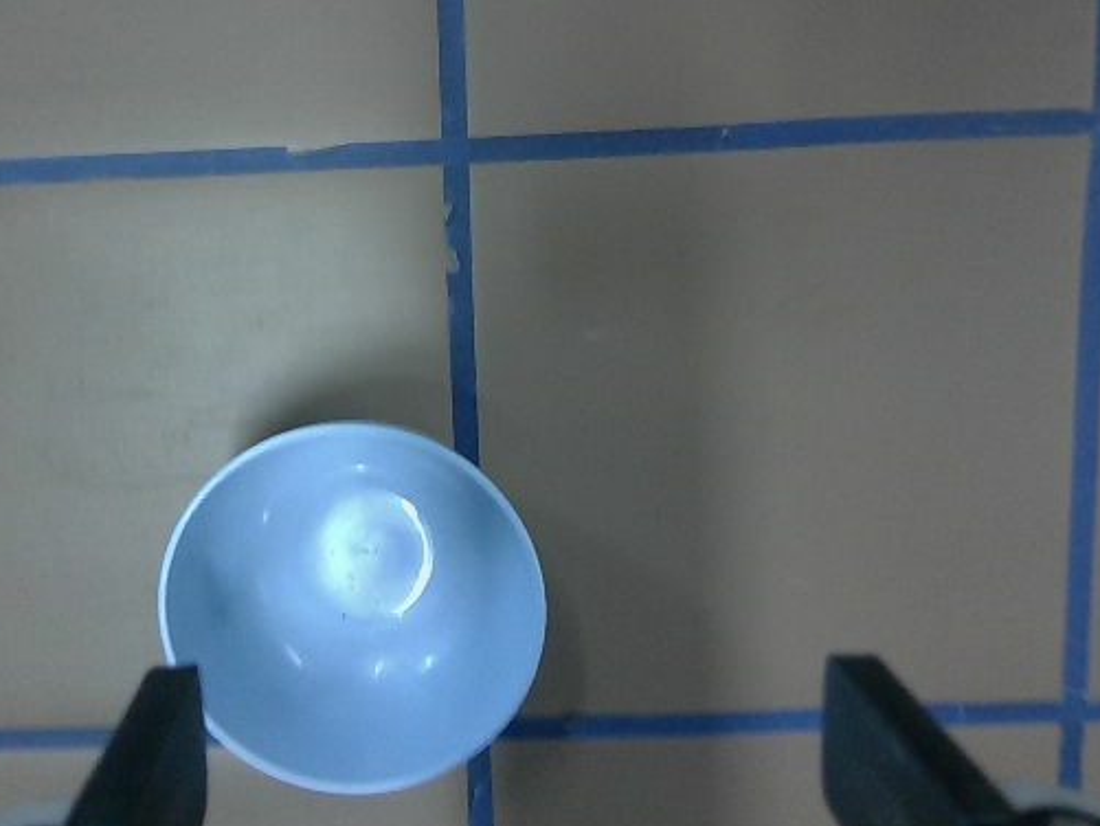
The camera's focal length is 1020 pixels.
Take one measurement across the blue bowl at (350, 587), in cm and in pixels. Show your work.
True size ~ 13.7 cm
Edges: (260, 443), (447, 769)
Apparent size = sqrt((447 - 260)**2 + (769 - 443)**2) = 376 px
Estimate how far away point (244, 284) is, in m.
0.400
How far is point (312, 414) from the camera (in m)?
0.408
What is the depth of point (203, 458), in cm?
41.3
